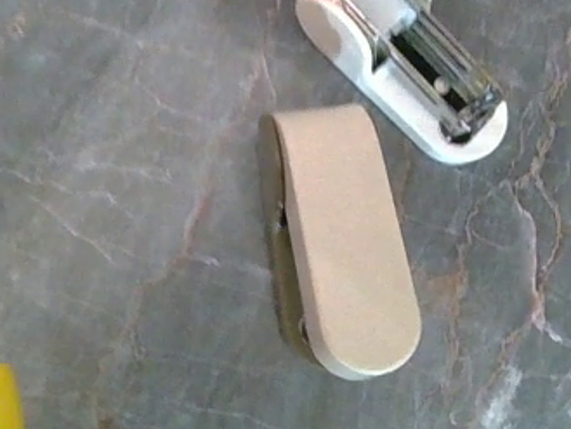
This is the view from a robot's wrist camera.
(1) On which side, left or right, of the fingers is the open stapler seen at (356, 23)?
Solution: Right.
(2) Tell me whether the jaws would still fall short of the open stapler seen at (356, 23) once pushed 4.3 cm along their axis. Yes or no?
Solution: Yes.
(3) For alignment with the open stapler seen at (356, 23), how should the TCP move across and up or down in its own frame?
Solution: Right: 1.4 cm; up: 2.4 cm.
